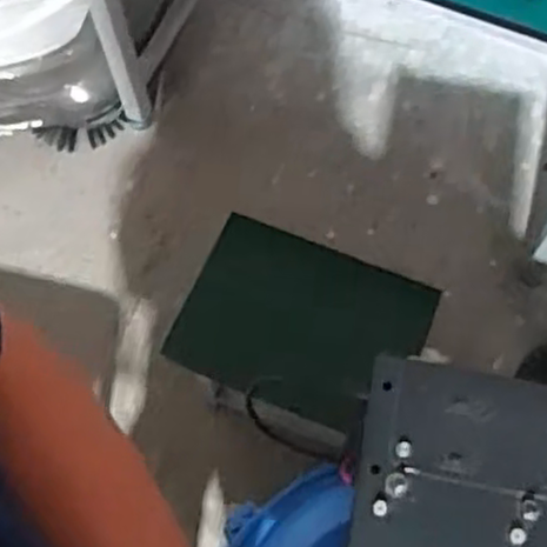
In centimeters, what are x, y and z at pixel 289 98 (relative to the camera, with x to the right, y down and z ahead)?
(3.4, -36.0, 167.7)

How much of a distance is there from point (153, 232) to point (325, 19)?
0.639 m

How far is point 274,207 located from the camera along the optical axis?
5.408 ft

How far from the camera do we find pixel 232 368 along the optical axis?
1.199 m

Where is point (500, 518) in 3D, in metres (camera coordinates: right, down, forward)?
(0.138, 0.145, 0.523)

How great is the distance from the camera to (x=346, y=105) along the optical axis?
1701mm

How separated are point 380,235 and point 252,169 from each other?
285 millimetres

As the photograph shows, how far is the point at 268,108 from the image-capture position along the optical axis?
5.482 feet

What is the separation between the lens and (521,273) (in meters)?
1.571

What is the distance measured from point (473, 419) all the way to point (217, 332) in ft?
2.314

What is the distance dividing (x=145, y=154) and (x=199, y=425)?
54.7 cm

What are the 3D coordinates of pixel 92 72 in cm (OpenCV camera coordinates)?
(-33.3, -37.2, 152.2)

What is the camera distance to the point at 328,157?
167.0 centimetres

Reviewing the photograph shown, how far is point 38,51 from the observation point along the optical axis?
4.801 feet

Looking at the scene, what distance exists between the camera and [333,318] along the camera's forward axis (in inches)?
47.81

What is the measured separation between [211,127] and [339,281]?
0.572 metres

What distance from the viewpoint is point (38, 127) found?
5.332 feet

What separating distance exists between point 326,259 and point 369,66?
0.739 meters
